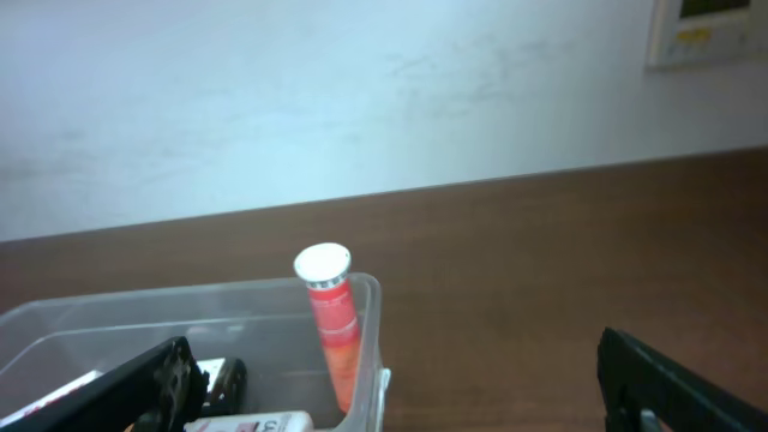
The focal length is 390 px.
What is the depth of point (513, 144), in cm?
59.8
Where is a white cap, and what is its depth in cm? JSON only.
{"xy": [321, 264], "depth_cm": 23.9}
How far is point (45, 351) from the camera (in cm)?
33.6
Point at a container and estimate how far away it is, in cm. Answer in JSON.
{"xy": [70, 336], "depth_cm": 34.3}
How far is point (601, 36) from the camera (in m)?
0.525
